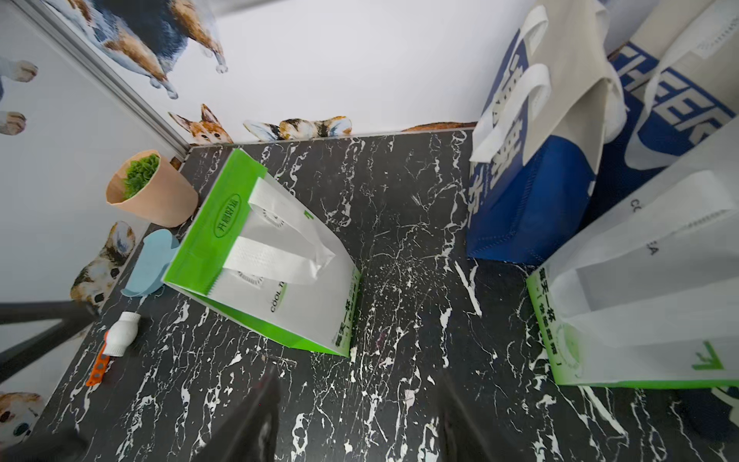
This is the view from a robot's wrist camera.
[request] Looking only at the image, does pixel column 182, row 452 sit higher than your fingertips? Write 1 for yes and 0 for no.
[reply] 0.
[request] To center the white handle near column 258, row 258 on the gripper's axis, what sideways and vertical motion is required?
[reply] Go 8.3 centimeters to the left and 2.2 centimeters down.
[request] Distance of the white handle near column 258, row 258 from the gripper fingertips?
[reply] Distance is 14.4 centimeters.
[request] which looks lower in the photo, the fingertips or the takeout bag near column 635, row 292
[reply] In the photo, the fingertips appear lower than the takeout bag near column 635, row 292.
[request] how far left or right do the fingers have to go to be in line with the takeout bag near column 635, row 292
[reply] Maybe 18.8 centimeters to the right.
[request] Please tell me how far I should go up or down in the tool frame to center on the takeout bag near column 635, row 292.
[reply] The gripper's vertical error to the takeout bag near column 635, row 292, expressed in its own frame, is 2.4 centimeters down.
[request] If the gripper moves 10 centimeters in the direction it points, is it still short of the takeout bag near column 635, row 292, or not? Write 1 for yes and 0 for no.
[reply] 0
